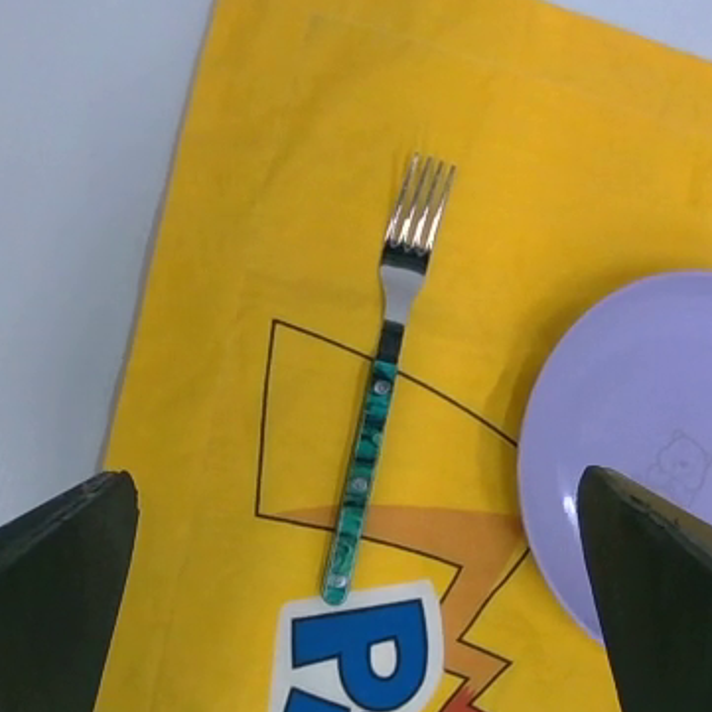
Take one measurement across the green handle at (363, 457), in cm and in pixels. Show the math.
Real size ≈ 11.5 cm
Edge pixels: (332, 604), (384, 362)
Size in the image = √((384 − 332)² + (604 − 362)²) = 248 px
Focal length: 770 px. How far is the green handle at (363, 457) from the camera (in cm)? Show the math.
Distance from the camera = focal length × real size / size in the image = 770 × 11.5 / 248 = 35.7 cm
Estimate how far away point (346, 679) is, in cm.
35.9
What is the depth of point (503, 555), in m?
0.377
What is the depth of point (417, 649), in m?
0.368
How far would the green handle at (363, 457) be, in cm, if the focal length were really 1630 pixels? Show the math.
Distance from the camera = focal length × real size / size in the image = 1630 × 11.5 / 248 = 75.6 cm
